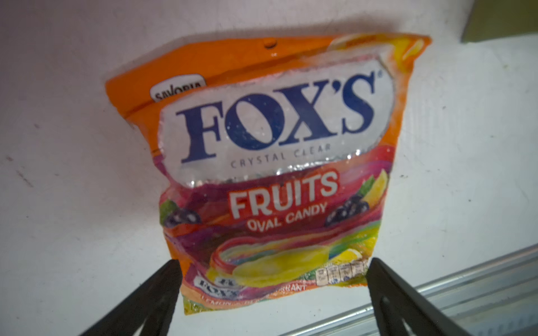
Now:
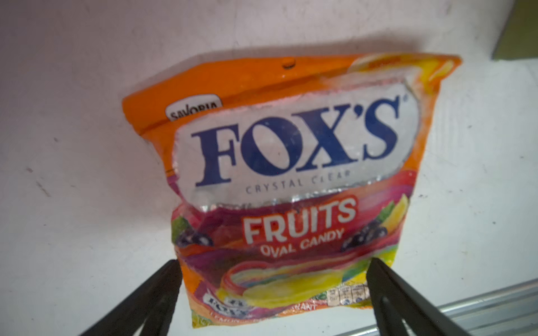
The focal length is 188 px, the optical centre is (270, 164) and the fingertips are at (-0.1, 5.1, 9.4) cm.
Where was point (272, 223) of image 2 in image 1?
[257, 196]
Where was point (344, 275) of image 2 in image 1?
[331, 252]
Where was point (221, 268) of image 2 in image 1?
[209, 246]
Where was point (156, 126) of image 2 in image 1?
[141, 108]
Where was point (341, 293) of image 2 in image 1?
[329, 272]
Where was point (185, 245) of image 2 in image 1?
[173, 225]
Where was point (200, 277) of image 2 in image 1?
[190, 259]
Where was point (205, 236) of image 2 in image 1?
[193, 212]
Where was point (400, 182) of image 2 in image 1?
[379, 157]
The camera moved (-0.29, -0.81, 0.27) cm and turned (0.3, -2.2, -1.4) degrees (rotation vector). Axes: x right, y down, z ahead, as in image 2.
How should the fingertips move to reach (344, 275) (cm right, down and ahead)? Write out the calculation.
Match in image 1: (331, 252)
Lens distortion: small
Corrected for the turn = (331, 252) rotated by (-0.3, 2.2, 1.4) degrees = (337, 256)
Disparity in y = 256 − 275 = -19 px
Pixels from centre = 256 − 164 = 92 px
Depth = (focal length × move down − pixels from centre × move ahead) / disparity = (188 × (-0.81) − 92 × 0.27) / (-19) = (-152.28 − 24.84) / (-19) = -177.12 / (-19) = 9.3 cm
Right of the camera ≈ 3.7 cm
Down from the camera ≈ 5.1 cm
From the fingertips = (right, down, depth) − fingertips = (3.7, 5.1, 9.3) − (-0.1, 5.1, 9.4) = (3.8, 0.0, -0.1) cm
Between the fingers? maybe
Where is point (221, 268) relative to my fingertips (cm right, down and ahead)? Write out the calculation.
Match in image 1: (209, 246)
Lens distortion: small
Corrected for the turn = (209, 246) rotated by (-0.3, 2.2, 1.4) degrees = (215, 245)
Disparity in y = 245 − 268 = -23 px
Pixels from centre = 245 − 164 = 81 px
Depth = (focal length × move down − pixels from centre × move ahead) / disparity = (188 × (-0.81) − 81 × 0.27) / (-23) = (-152.28 − 21.87) / (-23) = -174.15 / (-23) = 7.6 cm
Right of the camera ≈ -2.0 cm
Down from the camera ≈ 3.9 cm
From the fingertips = (right, down, depth) − fingertips = (-2.0, 3.9, 7.6) − (-0.1, 5.1, 9.4) = (-1.9, -1.2, -1.8) cm
Between the fingers? no
